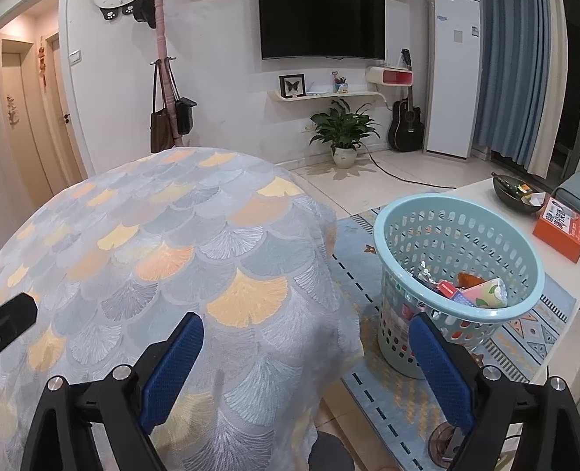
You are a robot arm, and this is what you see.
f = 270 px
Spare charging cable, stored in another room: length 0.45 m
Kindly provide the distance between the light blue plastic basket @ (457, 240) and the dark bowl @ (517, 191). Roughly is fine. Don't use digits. Seventy-four centimetres.
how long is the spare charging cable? The spare charging cable is 0.45 m long.
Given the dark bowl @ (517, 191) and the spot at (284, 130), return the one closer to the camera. The dark bowl @ (517, 191).
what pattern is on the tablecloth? It has an overlapping fish-scale pattern.
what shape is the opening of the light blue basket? The basket's opening is round.
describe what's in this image A room with a large covered table, a light blue basket holding a few items, a potted plant, a guitar and a wall-mounted TV, with dark gripper parts along the photo's edges.
